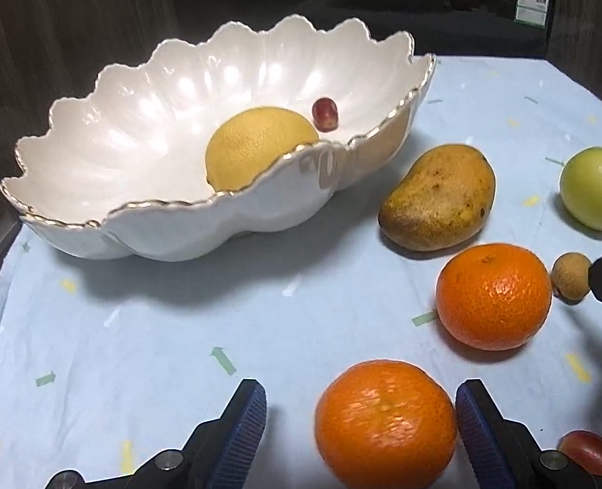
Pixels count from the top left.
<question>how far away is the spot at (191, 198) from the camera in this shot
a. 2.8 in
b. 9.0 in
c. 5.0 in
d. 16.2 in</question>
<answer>b</answer>
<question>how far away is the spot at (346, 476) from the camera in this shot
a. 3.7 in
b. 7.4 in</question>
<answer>a</answer>
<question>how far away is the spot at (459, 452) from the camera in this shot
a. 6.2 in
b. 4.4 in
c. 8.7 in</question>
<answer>b</answer>
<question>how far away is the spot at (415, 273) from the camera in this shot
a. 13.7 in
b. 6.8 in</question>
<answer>b</answer>
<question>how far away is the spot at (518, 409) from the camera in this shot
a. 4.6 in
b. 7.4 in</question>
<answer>a</answer>
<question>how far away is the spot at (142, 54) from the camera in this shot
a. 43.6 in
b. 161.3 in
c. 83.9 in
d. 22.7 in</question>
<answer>d</answer>
